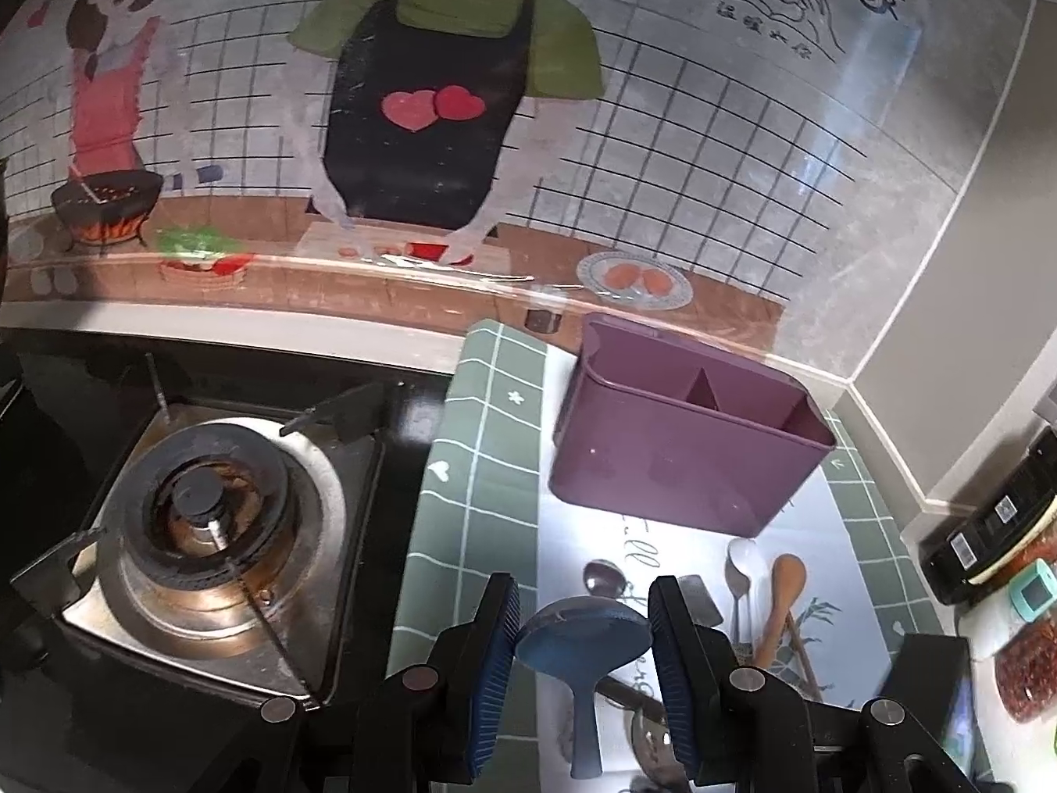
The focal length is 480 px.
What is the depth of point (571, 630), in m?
0.10
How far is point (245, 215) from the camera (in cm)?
33.3
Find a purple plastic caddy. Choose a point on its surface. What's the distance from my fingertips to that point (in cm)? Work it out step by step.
Where the fingertips would meet: at (579, 585), depth ≈ 13.1 cm
Purple plastic caddy: at (676, 430), depth ≈ 29.3 cm
Ahead = object depth − fingertip depth = 29.3 − 13.1 = 16.2 cm
Right of the fingertips ≈ 6.0 cm
Down from the fingertips ≈ -5.3 cm
Straight-line distance = √(ahead² + right² + down²) = √(16.2² + 6.0² + (-5.3)²) = 18.1 cm
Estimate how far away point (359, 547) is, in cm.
26.1
